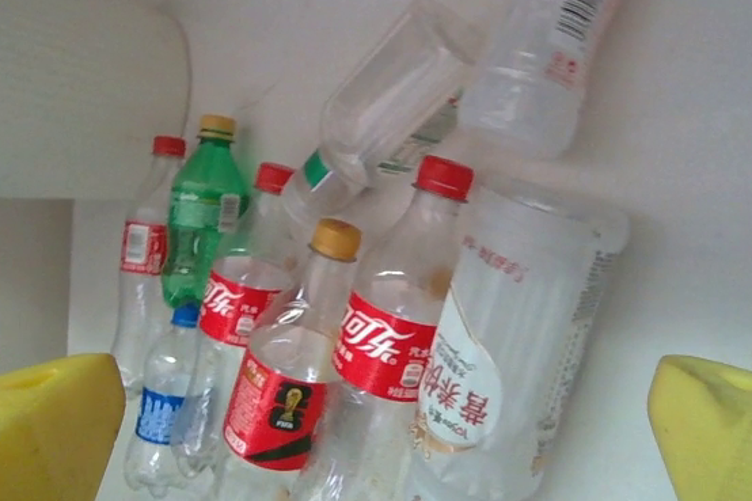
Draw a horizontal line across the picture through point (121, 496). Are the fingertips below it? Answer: no
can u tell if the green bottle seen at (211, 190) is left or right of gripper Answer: left
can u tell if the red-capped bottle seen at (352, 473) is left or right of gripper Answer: left
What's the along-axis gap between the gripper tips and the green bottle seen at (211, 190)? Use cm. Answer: 31.3 centimetres
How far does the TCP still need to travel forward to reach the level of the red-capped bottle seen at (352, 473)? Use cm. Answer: 12.4 centimetres
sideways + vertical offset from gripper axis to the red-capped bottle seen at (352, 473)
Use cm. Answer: left by 1.7 centimetres, down by 20.0 centimetres
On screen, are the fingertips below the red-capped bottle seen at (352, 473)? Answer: no
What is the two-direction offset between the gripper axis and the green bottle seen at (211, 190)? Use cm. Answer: left by 13.9 centimetres, down by 12.0 centimetres
